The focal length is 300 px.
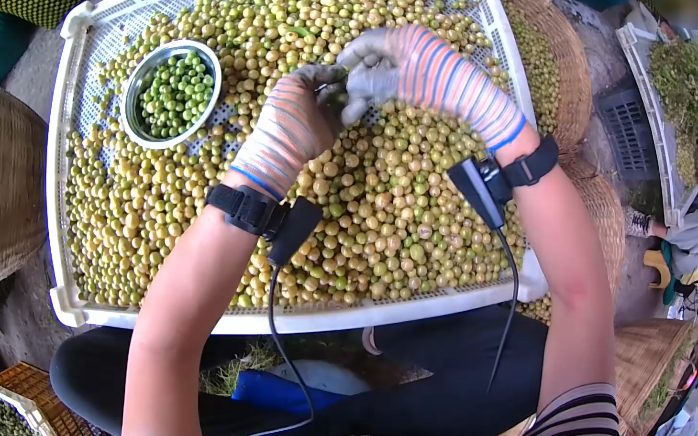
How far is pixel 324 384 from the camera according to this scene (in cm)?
50.8

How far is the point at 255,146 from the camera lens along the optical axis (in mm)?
248

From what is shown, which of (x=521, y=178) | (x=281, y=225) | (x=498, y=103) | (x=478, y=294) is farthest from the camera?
(x=478, y=294)

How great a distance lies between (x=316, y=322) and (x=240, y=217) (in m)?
0.18

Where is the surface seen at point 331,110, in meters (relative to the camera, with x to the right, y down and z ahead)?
(-0.018, -0.119, 0.310)

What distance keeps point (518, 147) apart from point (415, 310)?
0.802 ft

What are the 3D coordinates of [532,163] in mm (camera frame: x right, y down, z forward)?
(155, -45, 210)

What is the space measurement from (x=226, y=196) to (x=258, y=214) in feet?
0.11

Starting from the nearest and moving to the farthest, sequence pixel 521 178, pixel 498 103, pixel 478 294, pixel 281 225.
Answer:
pixel 498 103, pixel 521 178, pixel 281 225, pixel 478 294

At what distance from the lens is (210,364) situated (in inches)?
24.21

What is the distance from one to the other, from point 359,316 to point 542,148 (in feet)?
0.92

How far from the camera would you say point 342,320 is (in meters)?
0.35

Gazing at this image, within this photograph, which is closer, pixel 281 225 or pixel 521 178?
pixel 521 178

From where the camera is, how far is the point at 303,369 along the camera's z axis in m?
0.51

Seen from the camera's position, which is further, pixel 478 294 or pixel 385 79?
pixel 478 294

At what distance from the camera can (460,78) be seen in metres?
0.20

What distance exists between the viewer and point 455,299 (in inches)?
15.05

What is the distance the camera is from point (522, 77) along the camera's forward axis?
37.4 centimetres

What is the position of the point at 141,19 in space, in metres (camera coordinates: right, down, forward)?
(-0.365, -0.363, 0.339)

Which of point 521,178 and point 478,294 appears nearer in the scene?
point 521,178

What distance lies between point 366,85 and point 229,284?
0.21 metres

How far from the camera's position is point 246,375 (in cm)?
47.5

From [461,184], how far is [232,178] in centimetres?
20.3
